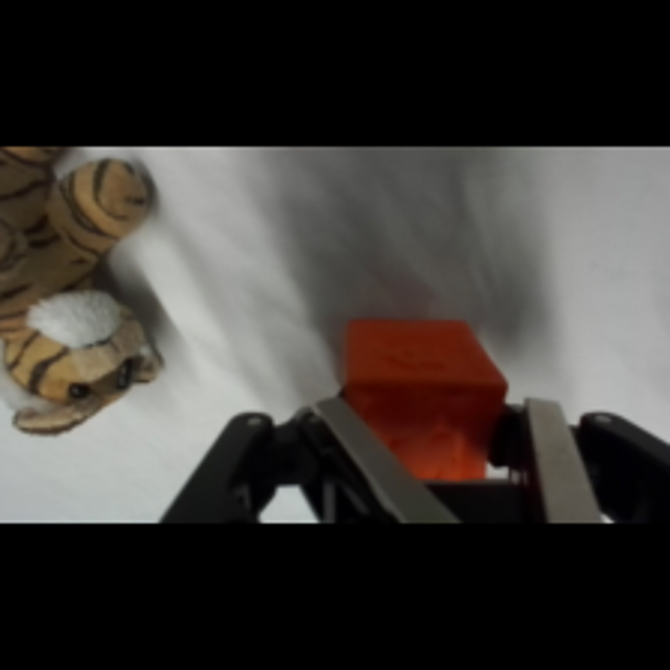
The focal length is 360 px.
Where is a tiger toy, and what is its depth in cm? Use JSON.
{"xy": [70, 351], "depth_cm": 13.7}
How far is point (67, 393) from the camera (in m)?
0.151
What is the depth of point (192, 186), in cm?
15.9
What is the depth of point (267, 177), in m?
0.155
